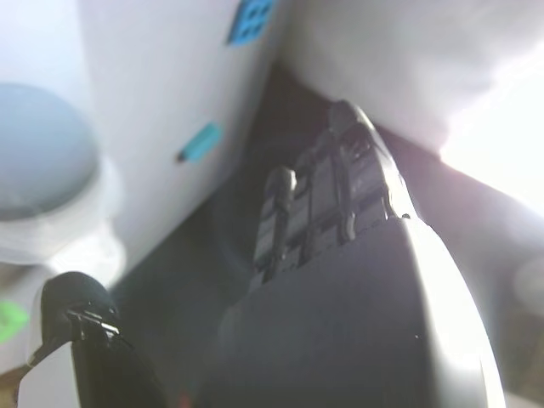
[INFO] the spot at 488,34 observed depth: 0.299 metres
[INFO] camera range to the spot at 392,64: 0.373 metres
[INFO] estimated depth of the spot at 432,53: 0.339 metres
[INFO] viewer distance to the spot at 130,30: 0.171 metres
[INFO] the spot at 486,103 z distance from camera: 0.356 metres
